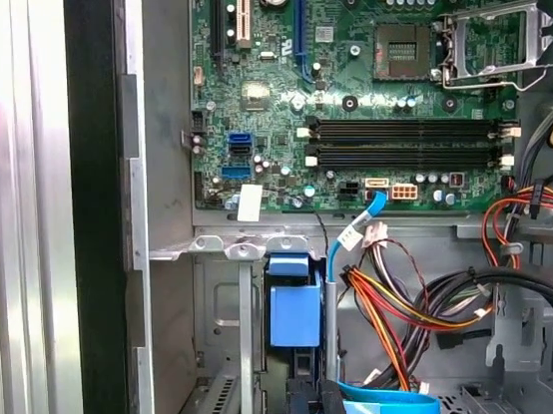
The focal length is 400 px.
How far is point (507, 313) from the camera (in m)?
0.264
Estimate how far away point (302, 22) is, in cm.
28.3
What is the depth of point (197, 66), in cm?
29.4
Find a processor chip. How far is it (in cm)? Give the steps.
Pixel: (402, 45)
Edges: (401, 80), (403, 24)
Apparent span = sqrt((403 - 401)^2 + (80 - 24)^2) = 56 px
Actual span: about 4.1 cm
Depth = focal length * actual span / apparent span = 400 * 4.1 / 56 = 29.3 cm
